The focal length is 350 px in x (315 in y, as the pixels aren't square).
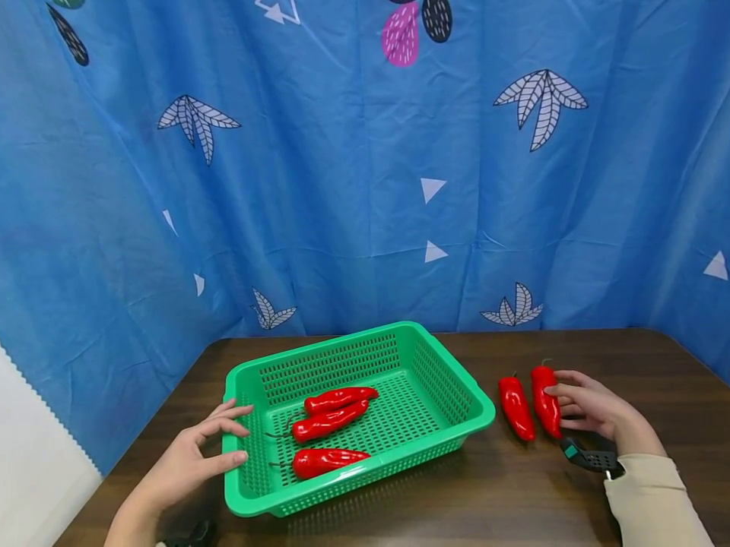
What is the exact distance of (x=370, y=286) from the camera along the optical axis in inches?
29.04

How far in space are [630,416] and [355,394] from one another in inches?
15.25

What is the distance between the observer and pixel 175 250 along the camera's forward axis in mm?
596

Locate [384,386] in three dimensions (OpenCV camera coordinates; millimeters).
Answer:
(37, 232, 643)

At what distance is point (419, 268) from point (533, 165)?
0.982 feet

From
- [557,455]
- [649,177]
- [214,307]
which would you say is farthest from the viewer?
[214,307]

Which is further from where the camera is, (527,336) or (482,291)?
(527,336)

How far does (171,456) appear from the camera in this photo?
0.414 m

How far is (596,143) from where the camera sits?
1.916ft

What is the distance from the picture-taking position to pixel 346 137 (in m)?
0.589

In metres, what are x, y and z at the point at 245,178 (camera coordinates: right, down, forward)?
(-0.226, -0.200, 0.666)

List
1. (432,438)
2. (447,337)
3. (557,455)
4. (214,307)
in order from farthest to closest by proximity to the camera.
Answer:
(447,337) > (214,307) > (557,455) > (432,438)

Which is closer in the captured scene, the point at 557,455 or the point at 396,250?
the point at 557,455

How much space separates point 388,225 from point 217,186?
0.335 metres

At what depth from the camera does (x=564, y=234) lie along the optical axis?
67.4cm

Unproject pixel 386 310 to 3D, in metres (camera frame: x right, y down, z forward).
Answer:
(0.048, 0.091, 0.775)

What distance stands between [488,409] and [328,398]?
26.3 centimetres

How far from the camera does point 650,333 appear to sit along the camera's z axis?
0.727m

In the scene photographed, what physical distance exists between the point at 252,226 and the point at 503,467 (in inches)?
24.45

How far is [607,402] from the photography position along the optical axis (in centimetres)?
46.5

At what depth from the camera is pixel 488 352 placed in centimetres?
74.5

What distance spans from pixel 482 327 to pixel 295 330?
0.426 meters

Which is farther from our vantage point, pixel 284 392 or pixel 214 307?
pixel 214 307
